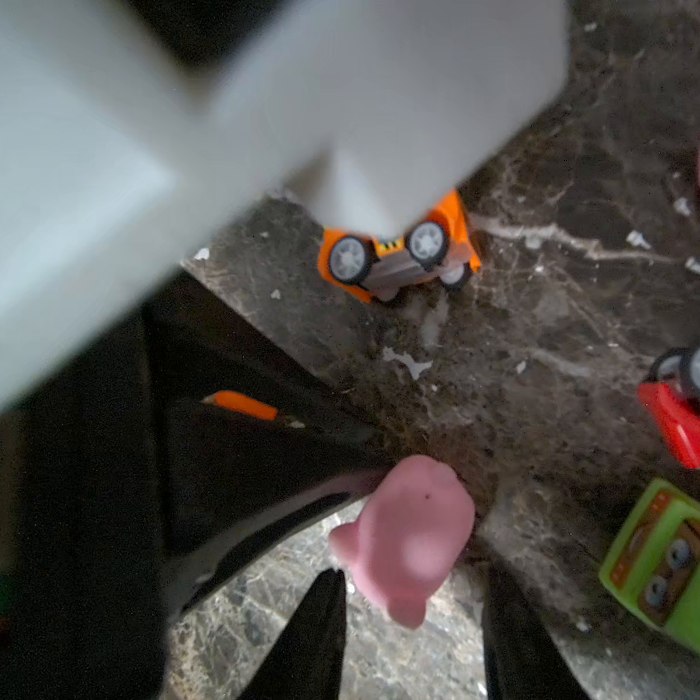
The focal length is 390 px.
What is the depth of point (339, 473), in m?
0.10
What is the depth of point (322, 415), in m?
0.11
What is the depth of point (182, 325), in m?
0.08
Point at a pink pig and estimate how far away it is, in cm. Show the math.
Position in the image: (399, 548)
Endpoints: (362, 592), (464, 487)
Span in the image = sqrt((464 - 362)^2 + (592 - 487)^2) = 146 px
Real span: about 3.8 cm
Depth = focal length * real span / span in the image = 390 * 3.8 / 146 = 10.2 cm
